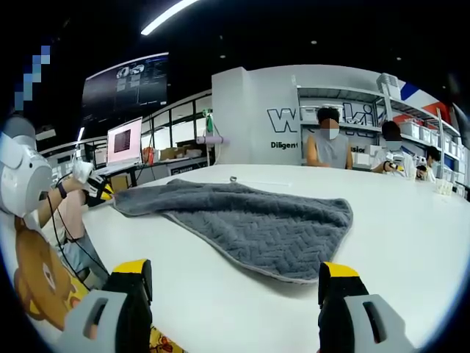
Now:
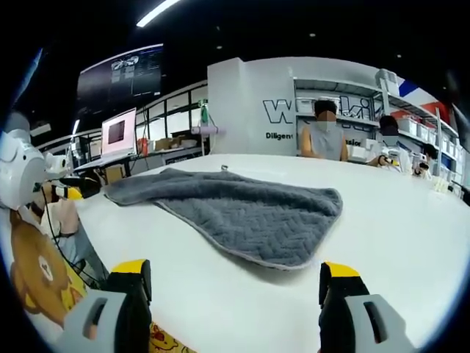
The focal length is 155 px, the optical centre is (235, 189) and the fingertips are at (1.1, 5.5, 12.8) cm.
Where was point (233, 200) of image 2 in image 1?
[245, 213]
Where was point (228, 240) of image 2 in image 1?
[244, 255]
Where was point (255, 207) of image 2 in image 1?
[268, 220]
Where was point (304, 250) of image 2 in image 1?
[319, 263]
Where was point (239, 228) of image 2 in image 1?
[253, 242]
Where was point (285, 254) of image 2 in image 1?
[301, 268]
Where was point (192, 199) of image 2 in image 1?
[202, 212]
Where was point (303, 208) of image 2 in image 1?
[315, 220]
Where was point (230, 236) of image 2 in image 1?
[246, 251]
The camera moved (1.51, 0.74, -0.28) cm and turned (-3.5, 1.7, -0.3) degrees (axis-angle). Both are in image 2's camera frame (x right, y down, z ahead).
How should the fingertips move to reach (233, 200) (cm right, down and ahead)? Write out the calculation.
Same point in image 1: (245, 213)
Lens distortion: small
Corrected for the turn = (245, 213) rotated by (3.5, -1.7, 0.3) degrees = (240, 203)
Parallax in x = 240 − 233 = 7 px, too small to triangulate
Estimated depth ≈ 33.9 cm
Right of the camera = (x − centre x) × depth / focal length = (233 − 235) × 33.9 / 155 = -0.4 cm
Down from the camera = (y − centre y) × depth / focal length = (200 − 189) × 33.9 / 155 = 2.4 cm
Offset = (right, down, depth) − fingertips = (-0.4, 2.4, 33.9) − (1.1, 5.5, 12.8) = (-1.5, -3.1, 21.1) cm
Between the fingers? no
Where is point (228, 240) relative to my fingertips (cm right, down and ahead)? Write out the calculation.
Same point in image 1: (244, 255)
Lens distortion: too large to triangulate
Estimated depth ≈ 21.2 cm
Right of the camera ≈ -1.0 cm
Down from the camera ≈ 7.2 cm
Offset = (right, down, depth) − fingertips = (-1.0, 7.2, 21.2) − (1.1, 5.5, 12.8) = (-2.1, 1.7, 8.4) cm
Between the fingers? no
